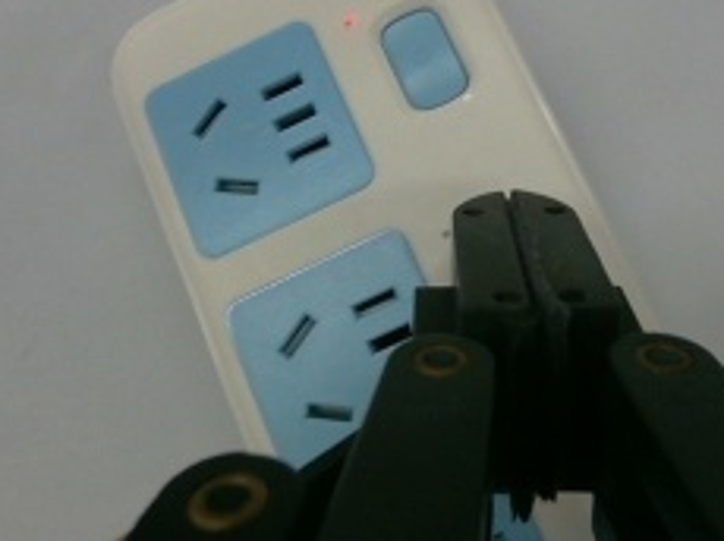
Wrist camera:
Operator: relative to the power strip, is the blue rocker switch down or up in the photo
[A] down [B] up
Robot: B
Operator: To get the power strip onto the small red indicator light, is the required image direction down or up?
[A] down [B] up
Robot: B
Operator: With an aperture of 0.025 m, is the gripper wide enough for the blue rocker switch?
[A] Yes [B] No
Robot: A
